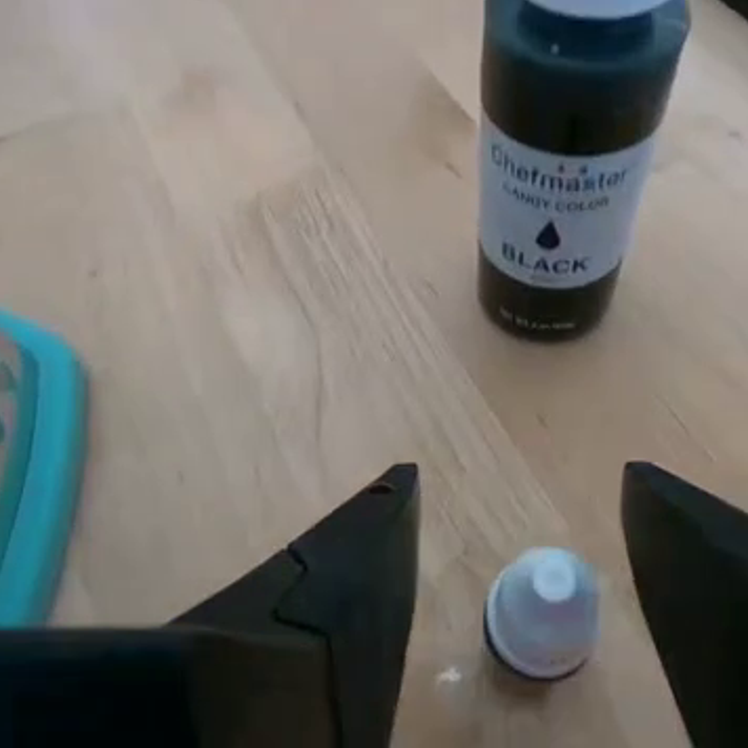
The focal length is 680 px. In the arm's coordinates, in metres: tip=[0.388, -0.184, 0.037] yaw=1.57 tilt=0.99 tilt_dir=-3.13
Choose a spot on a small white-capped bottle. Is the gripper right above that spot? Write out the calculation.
Small white-capped bottle: pixel (538, 610)
Spot straight below the gripper: (511, 570)
Gap right in the image ≈ 0.001 m
Gap up in the image ≈ -0.021 m
Image right, in the arm's axes = (cos(yaw), sin(yaw)) = (cos(1.57), sin(1.57)) = (0.001, 1.000)
Image up, in the arm's axes = (-sin(yaw), cos(yaw)) = (-1.000, 0.001)
Move = gap right × image right + gap up × image up = 0.001 × (0.001, 1.000) + (-0.021) × (-1.000, 0.001) = (0.021, 0.001) m
Goal = tip + move = (0.388, -0.184) + (0.021, 0.001) = (0.409, -0.183) m
Length of the move = √(0.021² + 0.001²) = 0.021 m
Lined up (within 0.02 m)? 0.021 ≥ 0.02, so no
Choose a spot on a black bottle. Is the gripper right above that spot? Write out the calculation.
Black bottle: pixel (576, 148)
Spot straight below the gripper: (511, 570)
Gap right in the image ≈ 0.011 m
Gap up in the image ≈ 0.050 m
Image right, in the arm's axes = (cos(yaw), sin(yaw)) = (cos(1.57), sin(1.57)) = (0.001, 1.000)
Image up, in the arm's axes = (-sin(yaw), cos(yaw)) = (-1.000, 0.001)
Move = gap right × image right + gap up × image up = 0.011 × (0.001, 1.000) + 0.050 × (-1.000, 0.001) = (-0.050, 0.011) m
Goal = tip + move = (0.388, -0.184) + (-0.050, 0.011) = (0.338, -0.173) m
Length of the move = √((-0.050)² + 0.011²) = 0.051 m
Lined up (within 0.02 m)? 0.051 ≥ 0.02, so no
